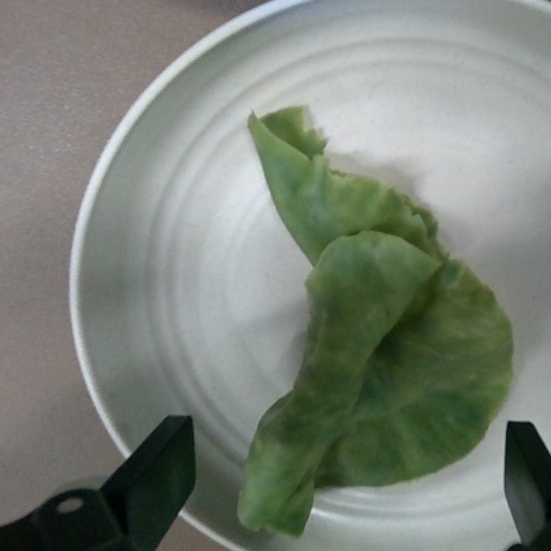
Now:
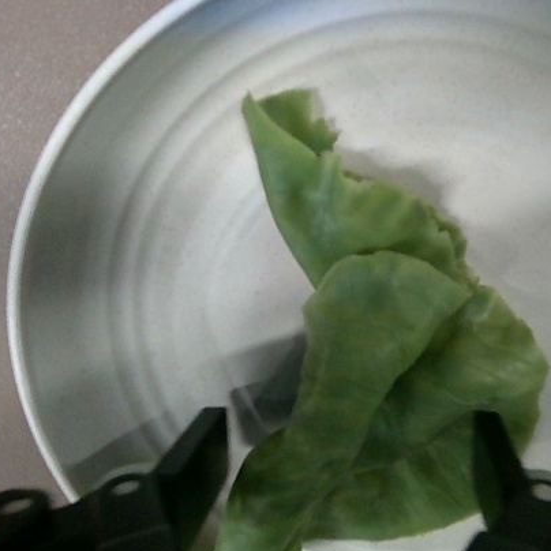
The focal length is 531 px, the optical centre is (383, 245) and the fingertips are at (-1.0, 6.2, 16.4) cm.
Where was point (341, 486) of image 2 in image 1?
[344, 434]
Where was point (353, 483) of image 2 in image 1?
[355, 432]
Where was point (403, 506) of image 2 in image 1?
[399, 454]
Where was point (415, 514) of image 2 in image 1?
[410, 461]
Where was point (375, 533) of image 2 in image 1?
[377, 480]
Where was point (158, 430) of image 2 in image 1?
[190, 398]
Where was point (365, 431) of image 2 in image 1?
[361, 381]
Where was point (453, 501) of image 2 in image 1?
[442, 448]
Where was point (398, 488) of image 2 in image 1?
[394, 438]
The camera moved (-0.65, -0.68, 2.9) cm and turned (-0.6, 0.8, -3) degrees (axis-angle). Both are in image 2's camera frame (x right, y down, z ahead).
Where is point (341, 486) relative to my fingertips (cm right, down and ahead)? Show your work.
Same point in image 1: (344, 434)
Lens distortion: small
With the camera's turn undone = (344, 434) rotated by (0.6, -0.8, 3) degrees = (327, 426)
Parallax in y = 426 - 486 = -60 px
Pixels from centre = 426 - 245 = 181 px
Depth = (focal length · move down - pixels from centre · move ahead) / parallax = (531 · (-0.68) - 181 · 2.9) / (-60) = (-361.08 - 524.9) / (-60) = -885.98 / (-60) = 14.8 cm
Right of the camera = (x - centre x) · depth / focal length = (341 - 383) · 14.8 / 531 = -1.2 cm
Down from the camera = (y - centre y) · depth / focal length = (486 - 245) · 14.8 / 531 = 6.7 cm
From the fingertips = (right, down, depth) - fingertips = (-1.2, 6.7, 14.8) - (-1.0, 6.2, 16.4) = (-0.2, 0.5, -1.6) cm
Between the fingers? yes
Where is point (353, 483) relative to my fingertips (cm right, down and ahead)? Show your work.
Same point in image 1: (355, 432)
Lens distortion: small
With the camera's turn undone = (355, 432) rotated by (0.6, -0.8, 3) degrees = (338, 424)
Parallax in y = 424 - 483 = -59 px
Pixels from centre = 424 - 245 = 179 px
Depth = (focal length · move down - pixels from centre · move ahead) / parallax = (531 · (-0.68) - 179 · 2.9) / (-59) = (-361.08 - 519.1) / (-59) = -880.18 / (-59) = 14.9 cm
Right of the camera = (x - centre x) · depth / focal length = (353 - 383) · 14.9 / 531 = -0.8 cm
Down from the camera = (y - centre y) · depth / focal length = (483 - 245) · 14.9 / 531 = 6.7 cm
From the fingertips = (right, down, depth) - fingertips = (-0.8, 6.7, 14.9) - (-1.0, 6.2, 16.4) = (0.2, 0.5, -1.5) cm
Between the fingers? yes
